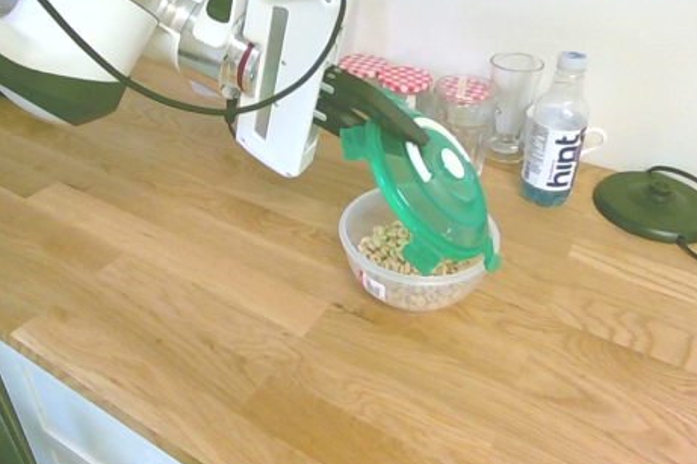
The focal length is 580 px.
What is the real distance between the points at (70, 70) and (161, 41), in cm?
10.6
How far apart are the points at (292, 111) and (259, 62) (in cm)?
5.1
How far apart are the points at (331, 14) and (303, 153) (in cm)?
15.0
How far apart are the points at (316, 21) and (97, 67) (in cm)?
16.9
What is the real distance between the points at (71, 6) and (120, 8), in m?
0.03
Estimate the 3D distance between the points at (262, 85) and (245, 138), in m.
0.07
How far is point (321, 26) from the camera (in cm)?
45.6
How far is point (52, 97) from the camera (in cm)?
42.1
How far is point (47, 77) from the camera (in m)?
0.42
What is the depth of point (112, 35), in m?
0.44
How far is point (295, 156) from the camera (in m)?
0.55
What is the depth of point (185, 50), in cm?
50.4
